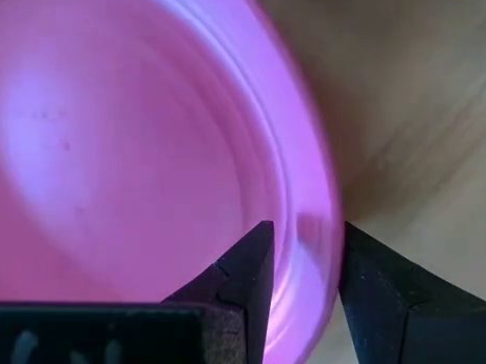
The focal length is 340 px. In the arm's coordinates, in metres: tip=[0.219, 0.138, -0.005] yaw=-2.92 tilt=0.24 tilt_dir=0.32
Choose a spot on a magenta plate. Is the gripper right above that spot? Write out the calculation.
Magenta plate: at (96, 143)
Where the gripper would land: (308, 236)
Offset right in the image ≈ -0.075 m
Offset up in the image ≈ 0.026 m
Image right, in the arm's axes = (cos(yaw), sin(yaw)) = (cos(-2.92), sin(-2.92)) = (-0.976, -0.220)
Image up, in the arm's axes = (-sin(yaw), cos(yaw)) = (0.220, -0.976)
Move = offset right * image right + offset up * image up = -0.075 * (-0.976, -0.220) + 0.026 * (0.220, -0.976) = (0.079, -0.009) m
Target = tip + move = (0.219, 0.138) + (0.079, -0.009) = (0.298, 0.129) m
Length of the move = sqrt(0.079^2 + (-0.009)^2) = 0.080 m
Lined up (within 0.02 m)? 0.080 >= 0.02, so no
